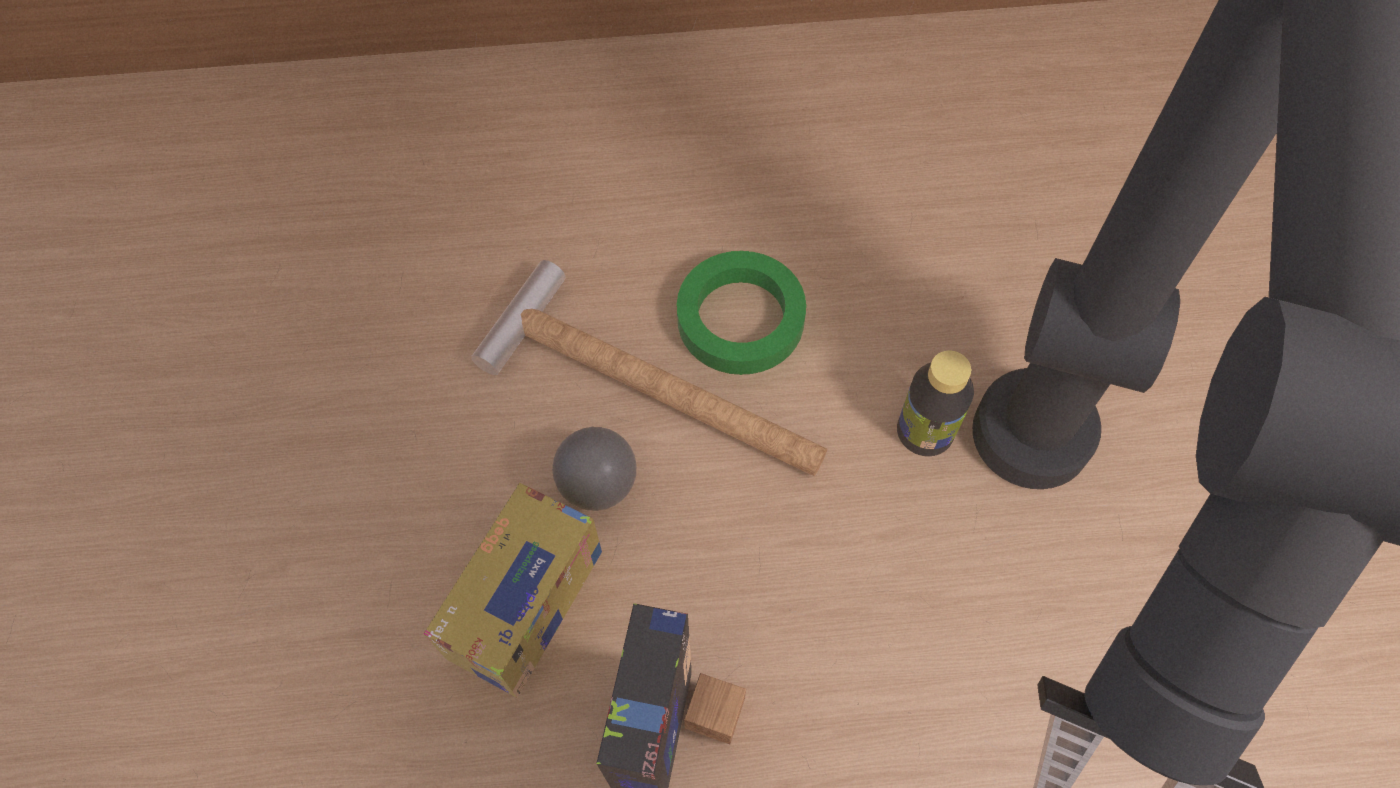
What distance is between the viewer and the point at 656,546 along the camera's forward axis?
34.58 inches

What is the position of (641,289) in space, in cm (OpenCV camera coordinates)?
(-5.3, -9.4, 98.9)

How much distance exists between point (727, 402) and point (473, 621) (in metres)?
0.27

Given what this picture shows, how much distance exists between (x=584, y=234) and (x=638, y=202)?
0.06 m

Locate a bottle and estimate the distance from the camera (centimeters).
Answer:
[936,404], 84.0 centimeters

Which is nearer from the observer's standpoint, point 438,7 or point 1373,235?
point 1373,235

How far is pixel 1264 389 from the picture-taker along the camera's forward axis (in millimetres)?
376

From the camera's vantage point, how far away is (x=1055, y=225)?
3.336ft

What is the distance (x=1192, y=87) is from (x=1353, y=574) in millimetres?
274

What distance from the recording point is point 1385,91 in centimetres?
39.9

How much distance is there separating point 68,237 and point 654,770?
0.77 meters

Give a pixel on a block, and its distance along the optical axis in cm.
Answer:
(715, 708), 78.6 cm

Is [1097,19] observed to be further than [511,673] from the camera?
Yes

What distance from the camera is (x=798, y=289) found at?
95.9 cm

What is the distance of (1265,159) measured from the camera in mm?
1050

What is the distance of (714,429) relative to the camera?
3.034 feet

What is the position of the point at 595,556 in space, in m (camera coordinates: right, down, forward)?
(-0.082, 0.127, 0.862)

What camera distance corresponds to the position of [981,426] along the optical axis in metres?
0.89

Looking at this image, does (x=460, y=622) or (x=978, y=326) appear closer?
(x=460, y=622)
